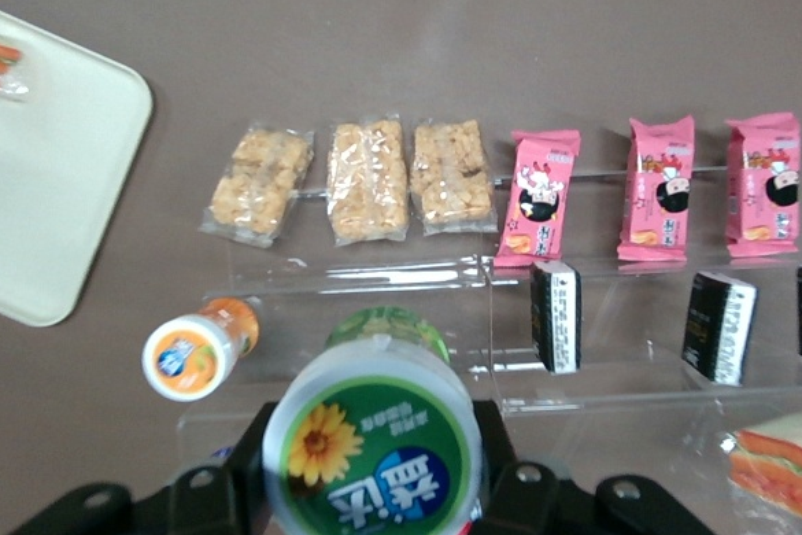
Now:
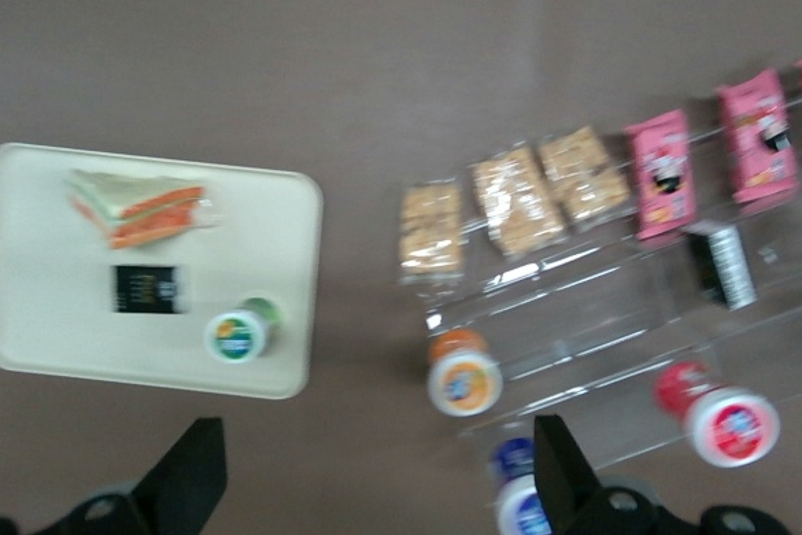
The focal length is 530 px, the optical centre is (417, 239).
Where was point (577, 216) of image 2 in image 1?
[425, 214]
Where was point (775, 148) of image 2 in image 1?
[670, 207]
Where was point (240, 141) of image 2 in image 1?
[82, 14]
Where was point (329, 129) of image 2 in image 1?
[188, 33]
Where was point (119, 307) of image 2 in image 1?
out of view
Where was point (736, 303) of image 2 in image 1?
[561, 367]
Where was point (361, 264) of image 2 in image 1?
[178, 198]
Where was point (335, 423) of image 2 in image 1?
[94, 373]
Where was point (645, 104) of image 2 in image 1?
[552, 119]
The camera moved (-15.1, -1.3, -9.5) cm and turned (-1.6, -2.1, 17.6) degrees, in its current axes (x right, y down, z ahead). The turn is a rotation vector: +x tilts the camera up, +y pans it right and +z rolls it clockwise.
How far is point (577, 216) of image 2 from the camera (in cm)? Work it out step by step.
In image 1: (425, 214)
Lens distortion: small
Without the rotation = (425, 214) rotated by (1.6, 2.1, -17.6) degrees = (434, 195)
Parallax in x = 434 − 577 = -143 px
Pixels from centre = 434 − 417 = 17 px
Depth = (focal length × move right − pixels from centre × move ahead) ÷ parallax = (530 × (-15.1) − 17 × (-9.5)) ÷ (-143) = (-8003 − (-161.5)) ÷ (-143) = -7841.5 ÷ (-143) = 54.8 cm
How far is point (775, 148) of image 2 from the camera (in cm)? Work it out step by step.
In image 1: (670, 207)
Lens distortion: small
Without the rotation = (670, 207) rotated by (1.6, 2.1, -17.6) degrees = (671, 112)
Parallax in x = 671 − 775 = -104 px
Pixels from centre = 671 − 417 = 254 px
Depth = (focal length × move right − pixels from centre × move ahead) ÷ parallax = (530 × (-15.1) − 254 × (-9.5)) ÷ (-104) = (-8003 − (-2413)) ÷ (-104) = -5590 ÷ (-104) = 53.8 cm
